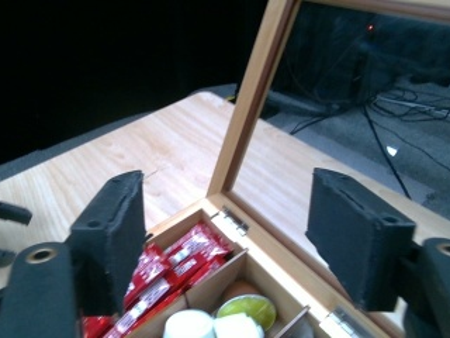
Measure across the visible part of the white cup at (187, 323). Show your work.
Real size ≈ 3.8 cm
Endpoints: (165, 323), (213, 323)
Size in the image = 213 − 165 = 48 px
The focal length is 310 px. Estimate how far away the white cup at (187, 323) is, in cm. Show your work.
Distance = focal length × real size / size in the image = 310 × 3.8 / 48 = 24.5 cm
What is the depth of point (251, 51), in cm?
150.8
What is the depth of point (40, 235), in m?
0.408
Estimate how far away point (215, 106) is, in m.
0.616
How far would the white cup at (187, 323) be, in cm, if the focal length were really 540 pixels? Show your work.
Distance = focal length × real size / size in the image = 540 × 3.8 / 48 = 42.8 cm
